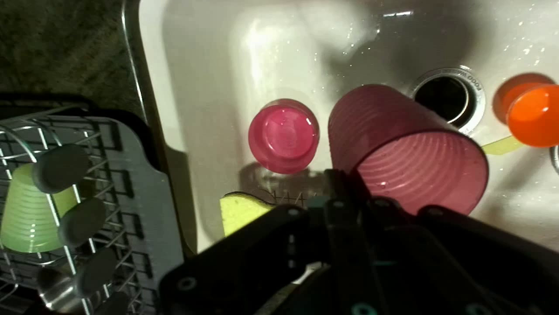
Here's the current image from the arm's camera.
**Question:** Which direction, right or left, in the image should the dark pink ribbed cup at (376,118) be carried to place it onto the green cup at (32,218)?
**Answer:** left

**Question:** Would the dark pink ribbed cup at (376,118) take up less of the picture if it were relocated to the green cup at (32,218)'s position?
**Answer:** yes

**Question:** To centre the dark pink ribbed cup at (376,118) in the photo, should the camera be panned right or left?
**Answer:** right

